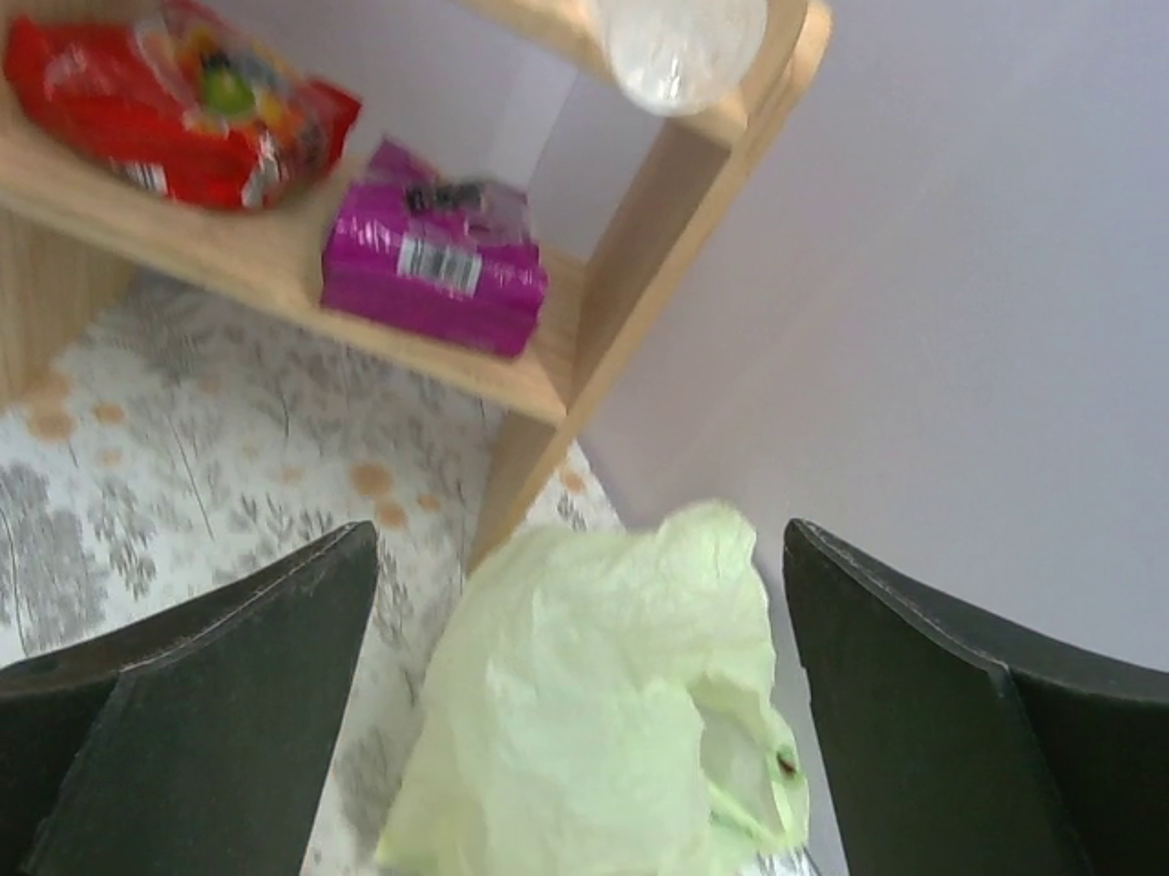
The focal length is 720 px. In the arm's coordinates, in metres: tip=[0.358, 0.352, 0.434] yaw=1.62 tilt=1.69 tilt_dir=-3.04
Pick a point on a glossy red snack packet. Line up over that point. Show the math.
Glossy red snack packet: at (172, 99)
Going straight down, the gripper lands: below the picture
Offset right in the picture ≈ -0.216 m
Offset up in the picture ≈ 0.354 m
Picture right, in the arm's axes = (cos(yaw), sin(yaw)) = (cos(1.62), sin(1.62)) = (-0.049, 0.999)
Picture up, in the arm's axes = (-sin(yaw), cos(yaw)) = (-0.999, -0.049)
Move = offset right × picture right + offset up × picture up = -0.216 × (-0.049, 0.999) + 0.354 × (-0.999, -0.049) = (-0.343, -0.233) m
Target = tip + move = (0.358, 0.352) + (-0.343, -0.233) = (0.015, 0.119) m
Distance to move = √((-0.343)² + (-0.233)²) = 0.415 m
Lined up before moving (within 0.02 m)? 0.415 ≥ 0.02, so no
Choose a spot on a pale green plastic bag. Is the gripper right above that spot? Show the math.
Pale green plastic bag: at (603, 738)
Going straight down, the gripper lands: below the picture
Offset right in the picture ≈ 0.117 m
Offset up in the picture ≈ 0.076 m
Picture right, in the arm's axes = (cos(yaw), sin(yaw)) = (cos(1.62), sin(1.62)) = (-0.049, 0.999)
Picture up, in the arm's axes = (-sin(yaw), cos(yaw)) = (-0.999, -0.049)
Move = offset right × picture right + offset up × picture up = 0.117 × (-0.049, 0.999) + 0.076 × (-0.999, -0.049) = (-0.082, 0.113) m
Target = tip + move = (0.358, 0.352) + (-0.082, 0.113) = (0.276, 0.465) m
Distance to move = √((-0.082)² + 0.113²) = 0.140 m
Lined up (within 0.02 m)? 0.140 ≥ 0.02, so no
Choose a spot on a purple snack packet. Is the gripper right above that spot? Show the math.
Purple snack packet: at (431, 256)
Going straight down, the gripper lands: below the picture
Offset right in the picture ≈ -0.044 m
Offset up in the picture ≈ 0.290 m
Picture right, in the arm's axes = (cos(yaw), sin(yaw)) = (cos(1.62), sin(1.62)) = (-0.049, 0.999)
Picture up, in the arm's axes = (-sin(yaw), cos(yaw)) = (-0.999, -0.049)
Move = offset right × picture right + offset up × picture up = -0.044 × (-0.049, 0.999) + 0.290 × (-0.999, -0.049) = (-0.288, -0.058) m
Target = tip + move = (0.358, 0.352) + (-0.288, -0.058) = (0.070, 0.294) m
Distance to move = √((-0.288)² + (-0.058)²) = 0.294 m
Lined up (within 0.02 m)? 0.294 ≥ 0.02, so no
